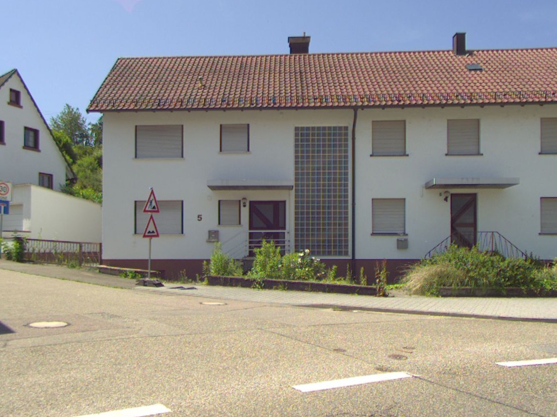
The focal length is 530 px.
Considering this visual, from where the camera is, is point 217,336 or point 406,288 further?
point 406,288

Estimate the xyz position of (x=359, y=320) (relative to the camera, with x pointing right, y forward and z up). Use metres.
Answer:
(1.54, 10.13, -2.06)

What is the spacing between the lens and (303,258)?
17941 mm

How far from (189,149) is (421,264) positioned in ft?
30.4

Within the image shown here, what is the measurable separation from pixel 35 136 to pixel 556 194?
28.1 m

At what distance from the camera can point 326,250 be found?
64.9 feet

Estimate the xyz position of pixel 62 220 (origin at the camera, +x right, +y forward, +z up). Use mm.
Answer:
(-10739, 25846, -557)

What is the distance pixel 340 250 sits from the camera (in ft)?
64.7

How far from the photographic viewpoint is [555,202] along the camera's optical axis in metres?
19.9

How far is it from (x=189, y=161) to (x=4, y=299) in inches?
388

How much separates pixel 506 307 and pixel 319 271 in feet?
22.8

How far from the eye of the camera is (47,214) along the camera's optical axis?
24.9m

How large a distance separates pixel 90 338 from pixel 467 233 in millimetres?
15443

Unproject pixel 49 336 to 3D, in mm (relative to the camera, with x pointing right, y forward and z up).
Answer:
(-3252, 7255, -1750)

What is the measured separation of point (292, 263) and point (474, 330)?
7790 mm

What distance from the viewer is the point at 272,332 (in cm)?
824

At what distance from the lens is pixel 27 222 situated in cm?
2398

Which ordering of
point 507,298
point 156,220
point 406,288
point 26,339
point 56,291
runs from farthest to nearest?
point 156,220 → point 406,288 → point 507,298 → point 56,291 → point 26,339

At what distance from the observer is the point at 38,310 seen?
9.69m

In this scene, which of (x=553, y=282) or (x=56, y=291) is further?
(x=553, y=282)

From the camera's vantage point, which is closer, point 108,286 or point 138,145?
point 108,286

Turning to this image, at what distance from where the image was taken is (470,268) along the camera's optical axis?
1583 cm

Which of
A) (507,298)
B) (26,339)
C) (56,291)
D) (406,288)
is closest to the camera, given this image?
(26,339)
